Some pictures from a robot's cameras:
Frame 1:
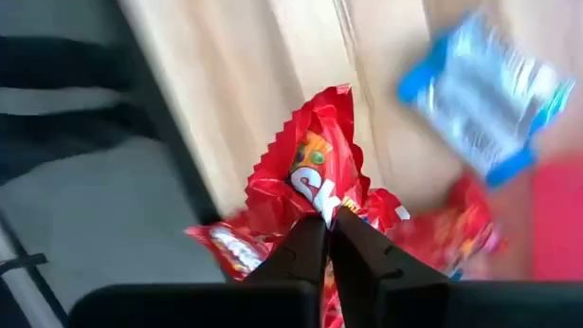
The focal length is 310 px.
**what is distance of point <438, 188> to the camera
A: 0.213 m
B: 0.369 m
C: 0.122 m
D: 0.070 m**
A: 0.213 m

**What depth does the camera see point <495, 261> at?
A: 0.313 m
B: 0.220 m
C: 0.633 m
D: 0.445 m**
B: 0.220 m

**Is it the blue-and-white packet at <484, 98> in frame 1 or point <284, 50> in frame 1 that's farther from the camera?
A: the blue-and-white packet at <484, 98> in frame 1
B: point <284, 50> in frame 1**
B: point <284, 50> in frame 1

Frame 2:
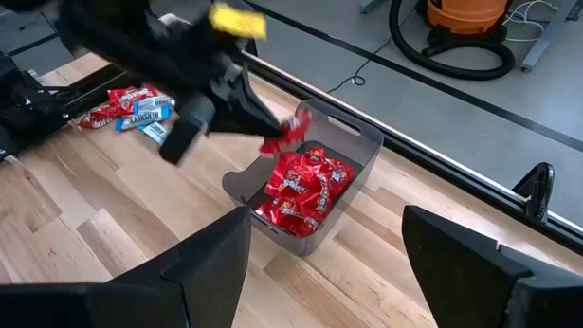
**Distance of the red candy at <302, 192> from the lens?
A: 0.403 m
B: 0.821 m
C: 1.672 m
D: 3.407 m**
A: 0.403 m

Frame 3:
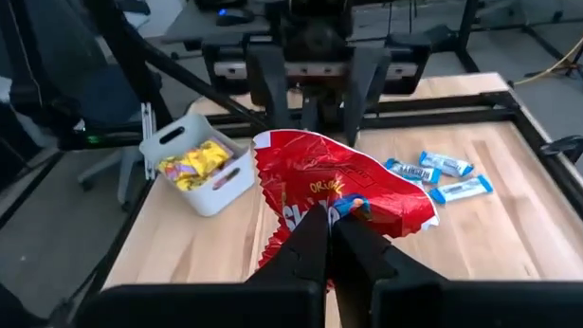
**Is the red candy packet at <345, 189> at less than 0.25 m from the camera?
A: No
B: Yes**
B: Yes

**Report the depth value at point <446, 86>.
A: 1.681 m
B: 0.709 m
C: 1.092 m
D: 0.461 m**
B: 0.709 m

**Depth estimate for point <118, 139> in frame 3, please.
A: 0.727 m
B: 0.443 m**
A: 0.727 m

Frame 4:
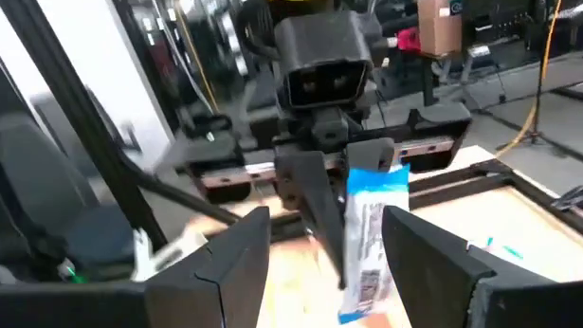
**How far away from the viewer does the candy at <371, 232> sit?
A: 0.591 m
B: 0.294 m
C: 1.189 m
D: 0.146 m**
D: 0.146 m

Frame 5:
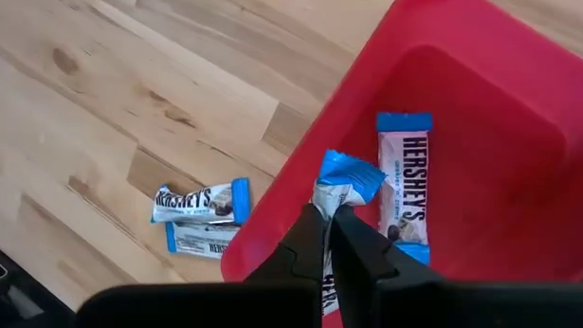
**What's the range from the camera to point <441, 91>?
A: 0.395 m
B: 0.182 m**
B: 0.182 m

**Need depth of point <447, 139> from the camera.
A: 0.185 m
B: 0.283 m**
A: 0.185 m

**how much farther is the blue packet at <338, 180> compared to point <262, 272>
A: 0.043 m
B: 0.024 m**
A: 0.043 m

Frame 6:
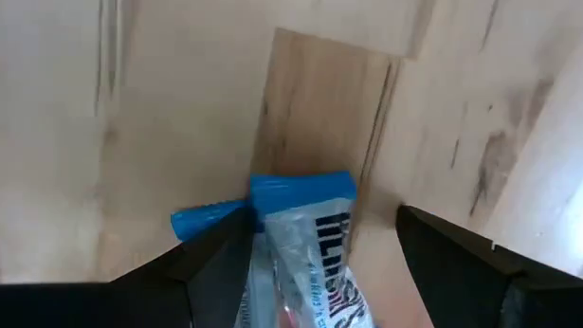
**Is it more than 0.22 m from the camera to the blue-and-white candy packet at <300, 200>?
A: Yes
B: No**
B: No

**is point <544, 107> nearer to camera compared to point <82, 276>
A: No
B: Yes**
B: Yes

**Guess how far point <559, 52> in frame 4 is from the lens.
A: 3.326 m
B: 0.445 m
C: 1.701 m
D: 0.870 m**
A: 3.326 m

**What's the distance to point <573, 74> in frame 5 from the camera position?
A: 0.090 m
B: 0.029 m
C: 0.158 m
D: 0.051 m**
C: 0.158 m

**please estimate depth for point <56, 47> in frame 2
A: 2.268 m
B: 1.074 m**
A: 2.268 m

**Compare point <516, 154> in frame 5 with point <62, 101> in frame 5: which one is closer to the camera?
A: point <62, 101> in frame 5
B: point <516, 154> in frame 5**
B: point <516, 154> in frame 5

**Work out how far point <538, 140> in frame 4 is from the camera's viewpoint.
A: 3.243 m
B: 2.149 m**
B: 2.149 m

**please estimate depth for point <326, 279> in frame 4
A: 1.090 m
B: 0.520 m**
B: 0.520 m

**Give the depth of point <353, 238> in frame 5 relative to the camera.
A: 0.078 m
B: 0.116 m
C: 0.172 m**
A: 0.078 m

